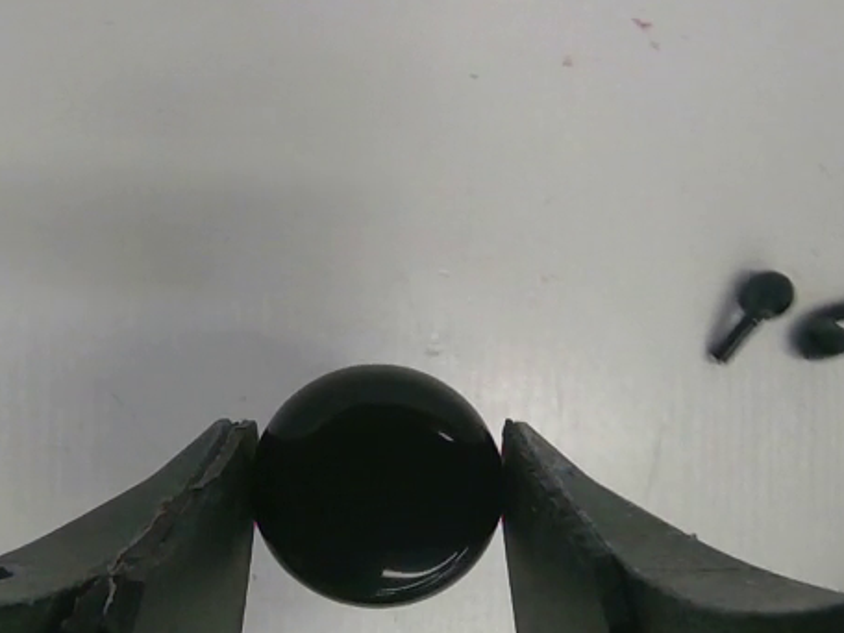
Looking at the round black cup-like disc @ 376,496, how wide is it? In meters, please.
0.045 m.
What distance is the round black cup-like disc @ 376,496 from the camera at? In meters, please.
0.132 m.
